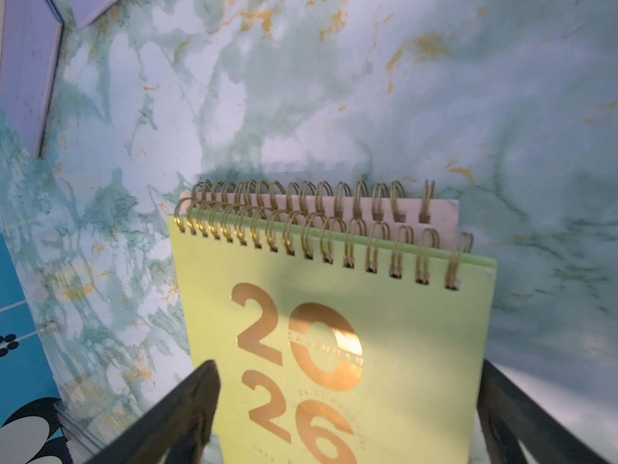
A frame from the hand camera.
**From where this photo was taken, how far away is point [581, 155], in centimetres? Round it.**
7 cm

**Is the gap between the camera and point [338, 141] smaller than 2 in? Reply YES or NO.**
NO

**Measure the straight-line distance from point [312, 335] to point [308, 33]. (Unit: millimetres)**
119 mm

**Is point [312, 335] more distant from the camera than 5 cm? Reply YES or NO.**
YES

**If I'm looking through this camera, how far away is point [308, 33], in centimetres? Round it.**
11 cm

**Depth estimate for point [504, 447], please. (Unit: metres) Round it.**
0.07 m

